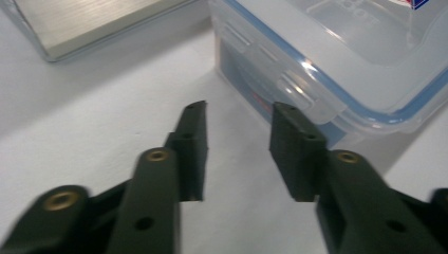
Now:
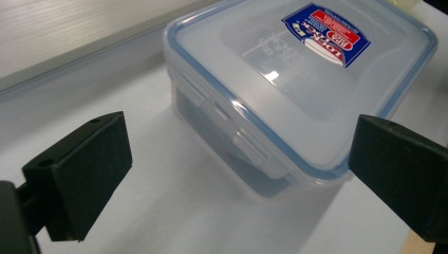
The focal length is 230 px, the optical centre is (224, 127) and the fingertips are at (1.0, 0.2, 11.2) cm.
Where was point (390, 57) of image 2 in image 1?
out of view
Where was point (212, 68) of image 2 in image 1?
[258, 14]
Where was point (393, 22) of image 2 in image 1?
out of view
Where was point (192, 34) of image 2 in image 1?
out of view
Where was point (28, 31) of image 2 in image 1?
[89, 1]
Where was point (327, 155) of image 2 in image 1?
[387, 99]
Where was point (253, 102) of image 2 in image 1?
[300, 43]
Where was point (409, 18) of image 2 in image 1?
out of view
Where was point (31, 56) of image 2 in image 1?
[91, 22]
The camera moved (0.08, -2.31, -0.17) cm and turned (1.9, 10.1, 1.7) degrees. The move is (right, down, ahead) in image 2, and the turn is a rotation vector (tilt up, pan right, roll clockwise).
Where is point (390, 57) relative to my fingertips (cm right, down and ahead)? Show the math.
Match in image 1: out of view, so can't triangulate
Estimated depth ≈ 15.9 cm
Right of the camera = (x - centre x) * depth / focal length = (390 - 224) * 15.9 / 230 = 11.5 cm
Down from the camera = (y - centre y) * depth / focal length = (57 - 127) * 15.9 / 230 = -4.8 cm
From the fingertips = (right, down, depth) - fingertips = (11.5, -4.8, 15.9) - (1.0, 0.2, 11.2) = (10.5, -5.0, 4.7) cm
Between the fingers? no
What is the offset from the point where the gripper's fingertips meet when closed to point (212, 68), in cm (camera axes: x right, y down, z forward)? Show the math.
Match in image 1: (258, 14)
Lens distortion: small
Without the rotation = (258, 14) rotated by (-1.9, -10.1, -1.7) degrees = (214, 24)
Shift in y = 24 - 68 = -44 px
Pixels from centre = 24 - 127 = -103 px
Depth = (focal length * move down - pixels from centre * move ahead) / shift = (230 * (-2.31) - (-103) * (-0.17)) / (-44) = (-531.3 - 17.51) / (-44) = -548.81 / (-44) = 12.5 cm
Right of the camera = (x - centre x) * depth / focal length = (212 - 224) * 12.5 / 230 = -0.7 cm
Down from the camera = (y - centre y) * depth / focal length = (68 - 127) * 12.5 / 230 = -3.2 cm
From the fingertips = (right, down, depth) - fingertips = (-0.7, -3.2, 12.5) - (1.0, 0.2, 11.2) = (-1.7, -3.4, 1.3) cm
Between the fingers? no
